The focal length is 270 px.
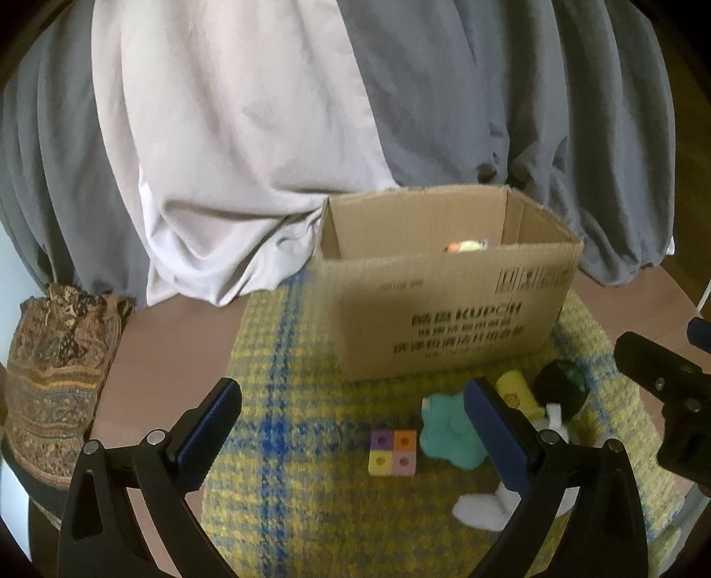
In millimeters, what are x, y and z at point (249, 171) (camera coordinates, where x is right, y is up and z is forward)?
(-156, 201, 366)

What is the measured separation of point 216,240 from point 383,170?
0.317m

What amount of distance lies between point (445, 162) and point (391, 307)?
1.084 feet

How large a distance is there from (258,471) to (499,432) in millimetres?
236

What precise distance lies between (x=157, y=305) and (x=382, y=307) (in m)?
0.512

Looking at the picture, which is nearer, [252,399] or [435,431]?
[435,431]

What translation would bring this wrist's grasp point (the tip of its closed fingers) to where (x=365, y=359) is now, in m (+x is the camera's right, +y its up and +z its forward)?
(0.013, -0.019, 0.123)

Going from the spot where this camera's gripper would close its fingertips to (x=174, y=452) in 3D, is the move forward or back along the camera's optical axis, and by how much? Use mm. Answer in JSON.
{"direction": "back", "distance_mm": 73}

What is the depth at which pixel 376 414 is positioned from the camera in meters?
0.255

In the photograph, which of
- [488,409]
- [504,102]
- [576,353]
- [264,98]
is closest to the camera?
[488,409]

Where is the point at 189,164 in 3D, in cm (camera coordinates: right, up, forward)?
(-21.2, 17.9, 27.8)

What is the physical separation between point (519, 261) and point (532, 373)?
6.10 inches

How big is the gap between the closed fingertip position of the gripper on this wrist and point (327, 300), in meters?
0.084

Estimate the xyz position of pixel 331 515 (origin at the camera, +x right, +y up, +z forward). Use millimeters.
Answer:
(-18, -184, 183)

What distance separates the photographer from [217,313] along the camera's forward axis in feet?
1.387

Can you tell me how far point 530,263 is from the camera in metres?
0.179

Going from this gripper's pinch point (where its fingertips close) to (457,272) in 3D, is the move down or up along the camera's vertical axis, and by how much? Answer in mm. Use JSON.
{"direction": "up", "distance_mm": 56}

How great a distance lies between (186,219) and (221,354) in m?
0.205

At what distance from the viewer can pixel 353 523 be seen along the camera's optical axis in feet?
0.573

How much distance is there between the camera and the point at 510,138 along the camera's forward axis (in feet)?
1.254

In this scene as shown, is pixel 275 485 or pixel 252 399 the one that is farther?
pixel 252 399

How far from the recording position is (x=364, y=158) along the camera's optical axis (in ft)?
1.409

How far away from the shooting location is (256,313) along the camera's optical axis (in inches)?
15.70

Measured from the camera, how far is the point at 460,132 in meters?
0.341

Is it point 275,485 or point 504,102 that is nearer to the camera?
point 275,485

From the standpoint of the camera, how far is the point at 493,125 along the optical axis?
1.117ft

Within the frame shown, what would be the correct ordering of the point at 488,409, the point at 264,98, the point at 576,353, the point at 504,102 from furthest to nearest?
1. the point at 504,102
2. the point at 264,98
3. the point at 576,353
4. the point at 488,409
